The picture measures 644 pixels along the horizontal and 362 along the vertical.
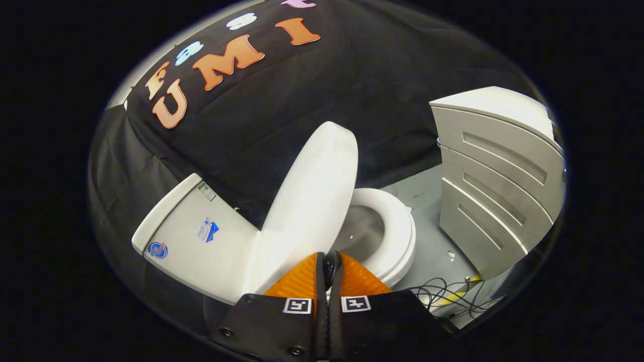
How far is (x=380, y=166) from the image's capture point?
50.14 inches

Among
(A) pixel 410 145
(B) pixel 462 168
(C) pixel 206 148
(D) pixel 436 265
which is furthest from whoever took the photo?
(A) pixel 410 145

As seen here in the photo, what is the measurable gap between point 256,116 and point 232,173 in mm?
545

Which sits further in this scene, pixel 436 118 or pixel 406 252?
pixel 436 118

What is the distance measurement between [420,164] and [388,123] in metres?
0.560

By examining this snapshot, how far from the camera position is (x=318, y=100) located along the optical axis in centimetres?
89.7

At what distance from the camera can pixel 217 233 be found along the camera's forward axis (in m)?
0.412

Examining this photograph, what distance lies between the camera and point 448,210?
476 mm

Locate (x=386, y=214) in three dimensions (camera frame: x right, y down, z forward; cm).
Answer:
(14.4, 8.6, 36.9)

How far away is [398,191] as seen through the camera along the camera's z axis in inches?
46.68

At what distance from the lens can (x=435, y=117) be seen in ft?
1.049

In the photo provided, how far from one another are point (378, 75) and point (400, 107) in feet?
1.067

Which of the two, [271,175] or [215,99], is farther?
[271,175]

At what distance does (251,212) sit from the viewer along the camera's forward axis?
1413 millimetres

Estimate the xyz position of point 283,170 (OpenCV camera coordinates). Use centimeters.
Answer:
(-32.2, -11.4, 117.9)

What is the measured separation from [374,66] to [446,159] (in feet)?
2.983

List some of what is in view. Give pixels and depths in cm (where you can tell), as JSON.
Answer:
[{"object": "boxy white cistern", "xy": [196, 236], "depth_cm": 32.6}, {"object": "white ceramic toilet", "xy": [242, 251], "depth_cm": 46.4}, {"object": "smooth white oval toilet lid", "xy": [312, 201]}, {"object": "white seat ring", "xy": [395, 232]}, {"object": "grey floor", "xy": [427, 242], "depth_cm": 61.6}]

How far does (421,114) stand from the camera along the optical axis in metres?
1.013
